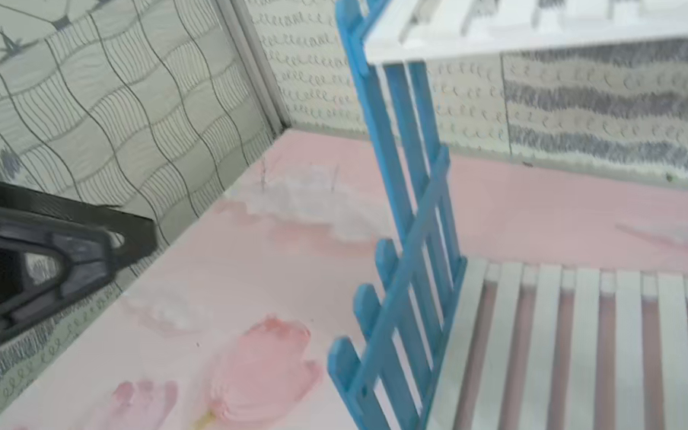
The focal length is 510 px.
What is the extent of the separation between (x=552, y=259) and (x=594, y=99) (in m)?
0.171

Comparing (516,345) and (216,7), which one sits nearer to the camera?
(516,345)

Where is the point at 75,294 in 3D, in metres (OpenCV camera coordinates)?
(-0.079, 0.022, 0.158)

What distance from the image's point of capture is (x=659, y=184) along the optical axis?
20.65 inches

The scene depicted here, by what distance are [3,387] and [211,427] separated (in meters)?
0.309

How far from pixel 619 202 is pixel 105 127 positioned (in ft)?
1.952

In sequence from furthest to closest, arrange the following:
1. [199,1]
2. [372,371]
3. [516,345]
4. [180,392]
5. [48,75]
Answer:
[199,1] → [48,75] → [180,392] → [516,345] → [372,371]

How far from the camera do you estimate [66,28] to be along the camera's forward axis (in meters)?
0.591

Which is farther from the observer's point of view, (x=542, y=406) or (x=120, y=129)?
(x=120, y=129)

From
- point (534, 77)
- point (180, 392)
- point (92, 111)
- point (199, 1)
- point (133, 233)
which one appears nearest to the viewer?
point (133, 233)

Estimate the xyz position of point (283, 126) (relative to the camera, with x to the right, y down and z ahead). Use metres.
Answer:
(-0.097, -0.136, 0.852)

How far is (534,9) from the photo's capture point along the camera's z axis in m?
0.230

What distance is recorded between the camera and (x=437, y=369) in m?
0.409

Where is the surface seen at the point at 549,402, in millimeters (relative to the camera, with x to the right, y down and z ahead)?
(152, 128, 366)

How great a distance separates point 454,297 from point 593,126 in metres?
0.248

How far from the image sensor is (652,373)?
1.183 feet

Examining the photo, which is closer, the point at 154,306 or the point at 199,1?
the point at 154,306

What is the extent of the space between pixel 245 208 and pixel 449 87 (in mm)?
301

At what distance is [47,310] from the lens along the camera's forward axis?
155 mm

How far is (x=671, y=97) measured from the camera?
47.3 centimetres

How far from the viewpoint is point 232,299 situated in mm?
574

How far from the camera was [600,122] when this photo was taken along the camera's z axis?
532 mm

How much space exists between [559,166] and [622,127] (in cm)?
8.6
